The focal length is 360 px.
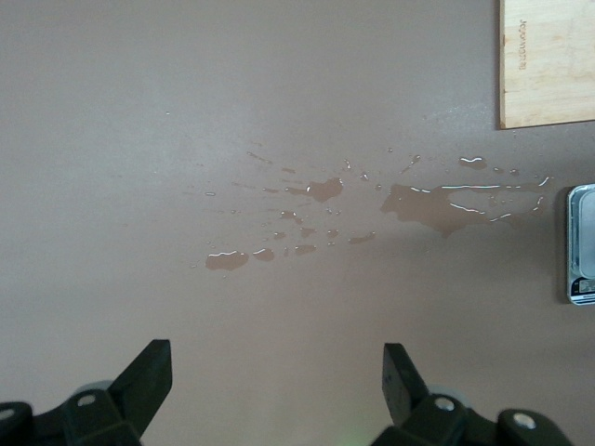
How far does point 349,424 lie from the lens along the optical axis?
669mm

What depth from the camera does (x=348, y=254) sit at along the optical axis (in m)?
0.611

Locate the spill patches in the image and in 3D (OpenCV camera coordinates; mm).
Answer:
[438,203], at (228, -38, 594)

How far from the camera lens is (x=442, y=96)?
0.562 metres

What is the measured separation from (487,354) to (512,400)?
0.108 meters

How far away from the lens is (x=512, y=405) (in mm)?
660

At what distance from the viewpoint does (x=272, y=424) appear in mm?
671

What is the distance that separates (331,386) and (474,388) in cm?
26.3

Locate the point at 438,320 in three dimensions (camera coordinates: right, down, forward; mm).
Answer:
(243, 164, 632)

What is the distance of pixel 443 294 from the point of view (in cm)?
62.3

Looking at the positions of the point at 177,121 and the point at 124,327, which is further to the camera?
the point at 124,327

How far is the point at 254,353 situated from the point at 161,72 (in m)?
0.496

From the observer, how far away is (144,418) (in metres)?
0.123

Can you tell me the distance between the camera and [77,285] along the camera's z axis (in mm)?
624

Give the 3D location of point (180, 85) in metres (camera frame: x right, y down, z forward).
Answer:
(-0.187, -0.221, 0.561)

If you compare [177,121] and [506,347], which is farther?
[506,347]

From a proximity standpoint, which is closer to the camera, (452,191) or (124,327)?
(452,191)

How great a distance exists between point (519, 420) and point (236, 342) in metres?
0.594
